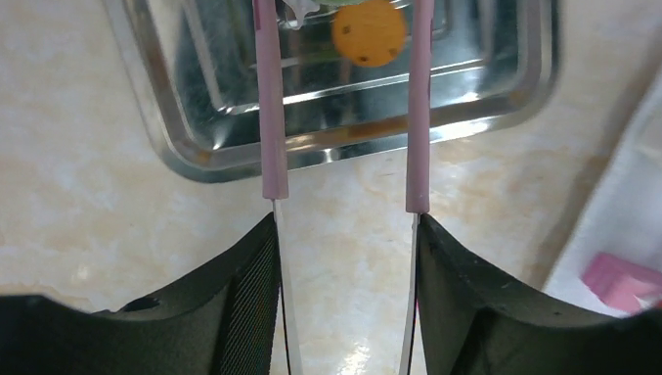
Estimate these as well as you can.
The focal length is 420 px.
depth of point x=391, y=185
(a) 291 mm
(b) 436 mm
(a) 291 mm
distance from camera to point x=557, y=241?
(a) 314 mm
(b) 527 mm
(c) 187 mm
(a) 314 mm
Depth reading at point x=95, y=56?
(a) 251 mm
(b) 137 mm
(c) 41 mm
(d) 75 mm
(a) 251 mm
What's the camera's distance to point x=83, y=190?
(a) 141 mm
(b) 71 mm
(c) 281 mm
(c) 281 mm
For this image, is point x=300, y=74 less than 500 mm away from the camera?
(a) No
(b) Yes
(b) Yes
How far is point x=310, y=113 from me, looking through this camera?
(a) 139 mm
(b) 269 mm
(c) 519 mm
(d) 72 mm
(b) 269 mm
